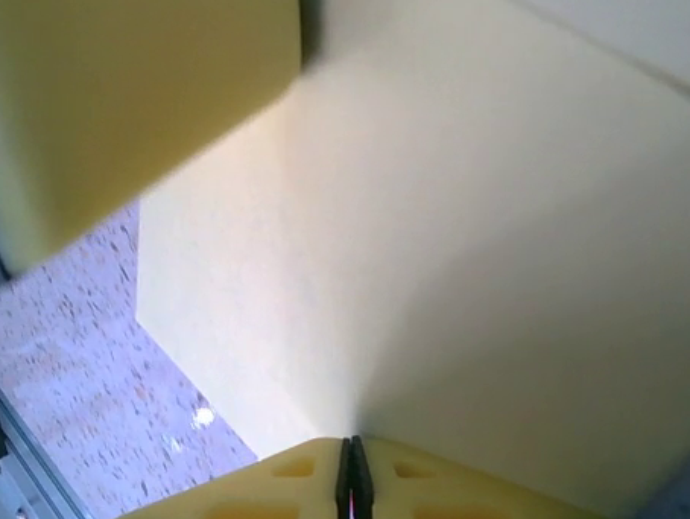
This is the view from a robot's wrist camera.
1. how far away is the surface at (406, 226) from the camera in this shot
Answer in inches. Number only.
2.8
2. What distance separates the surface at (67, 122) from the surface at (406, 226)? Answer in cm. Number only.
3.9
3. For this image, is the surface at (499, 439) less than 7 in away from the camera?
yes
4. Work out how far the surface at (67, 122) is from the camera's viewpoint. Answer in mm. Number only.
50
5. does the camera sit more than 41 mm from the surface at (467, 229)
yes
